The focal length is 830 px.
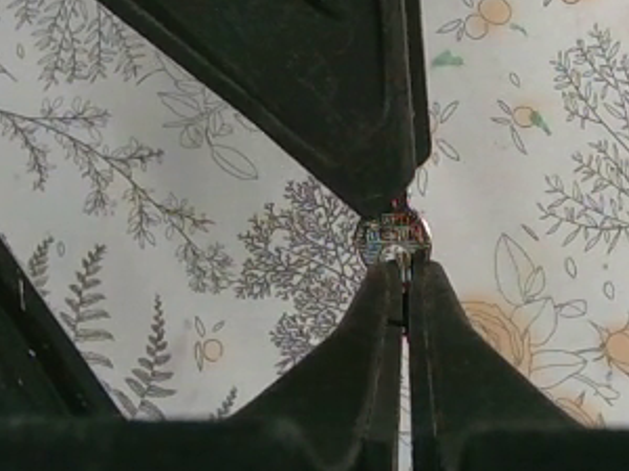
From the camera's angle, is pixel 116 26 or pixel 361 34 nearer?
pixel 361 34

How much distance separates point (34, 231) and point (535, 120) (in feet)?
0.616

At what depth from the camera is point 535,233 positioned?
11.31 inches

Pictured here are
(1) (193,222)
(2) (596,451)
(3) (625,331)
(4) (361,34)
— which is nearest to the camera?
(2) (596,451)

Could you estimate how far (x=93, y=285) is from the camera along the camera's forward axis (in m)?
0.310

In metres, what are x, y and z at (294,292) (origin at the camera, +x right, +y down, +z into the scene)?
(-0.006, 0.020, 0.298)

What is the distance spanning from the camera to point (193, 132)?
0.311 m

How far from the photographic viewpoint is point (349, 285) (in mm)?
296

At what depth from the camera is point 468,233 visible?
11.46 inches

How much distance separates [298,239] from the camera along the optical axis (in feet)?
0.986

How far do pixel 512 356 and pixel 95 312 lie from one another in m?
0.149

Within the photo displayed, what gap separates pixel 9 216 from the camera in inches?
12.52

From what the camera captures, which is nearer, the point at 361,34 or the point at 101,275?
the point at 361,34

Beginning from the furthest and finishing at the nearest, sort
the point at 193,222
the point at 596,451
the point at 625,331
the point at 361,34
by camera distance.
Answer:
the point at 193,222 > the point at 625,331 > the point at 361,34 > the point at 596,451

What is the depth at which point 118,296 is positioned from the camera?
308mm

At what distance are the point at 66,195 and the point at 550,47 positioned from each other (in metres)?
0.188

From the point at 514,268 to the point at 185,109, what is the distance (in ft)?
0.442

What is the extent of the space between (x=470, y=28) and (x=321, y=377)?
0.233m

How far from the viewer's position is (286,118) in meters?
0.141

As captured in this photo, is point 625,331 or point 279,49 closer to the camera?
point 279,49

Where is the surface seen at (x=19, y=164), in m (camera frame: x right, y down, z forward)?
(-0.109, -0.027, 0.320)

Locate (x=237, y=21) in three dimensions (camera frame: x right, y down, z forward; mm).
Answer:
(-13, -35, 137)
